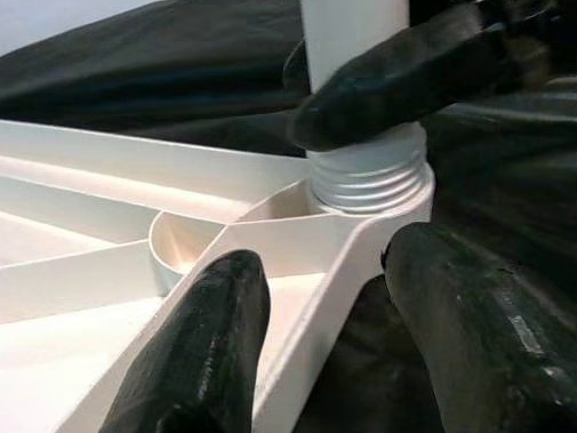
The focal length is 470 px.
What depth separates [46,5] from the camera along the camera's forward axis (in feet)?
1.670

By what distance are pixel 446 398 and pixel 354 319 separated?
9.7 cm

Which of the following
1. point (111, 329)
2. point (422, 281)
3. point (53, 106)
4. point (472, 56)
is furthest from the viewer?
point (53, 106)

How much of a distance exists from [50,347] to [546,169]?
223 millimetres

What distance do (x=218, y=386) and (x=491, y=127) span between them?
0.746 ft

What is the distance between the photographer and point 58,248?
0.225 meters

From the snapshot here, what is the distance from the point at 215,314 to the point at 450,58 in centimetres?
10.7

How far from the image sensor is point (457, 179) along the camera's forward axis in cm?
21.8

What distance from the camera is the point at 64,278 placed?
19.1cm

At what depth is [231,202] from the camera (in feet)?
0.776

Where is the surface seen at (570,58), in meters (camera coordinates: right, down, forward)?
(0.091, -0.051, 0.149)

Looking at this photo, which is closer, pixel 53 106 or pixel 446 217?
pixel 446 217

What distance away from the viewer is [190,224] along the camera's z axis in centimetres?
19.4

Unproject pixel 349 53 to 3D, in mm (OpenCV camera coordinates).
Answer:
(19, -51, 146)

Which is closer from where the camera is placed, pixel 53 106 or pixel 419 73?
pixel 419 73

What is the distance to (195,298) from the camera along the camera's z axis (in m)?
0.076

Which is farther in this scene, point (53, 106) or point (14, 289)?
point (53, 106)

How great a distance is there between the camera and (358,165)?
0.542ft

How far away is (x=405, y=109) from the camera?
0.476 feet

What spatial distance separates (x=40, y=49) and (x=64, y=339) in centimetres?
38.1

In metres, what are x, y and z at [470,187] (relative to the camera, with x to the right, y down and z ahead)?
(0.083, -0.013, 0.213)

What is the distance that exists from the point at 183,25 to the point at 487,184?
1.069 ft

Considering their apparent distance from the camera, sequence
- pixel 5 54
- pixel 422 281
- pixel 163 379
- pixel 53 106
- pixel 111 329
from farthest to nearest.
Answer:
pixel 5 54
pixel 53 106
pixel 111 329
pixel 422 281
pixel 163 379
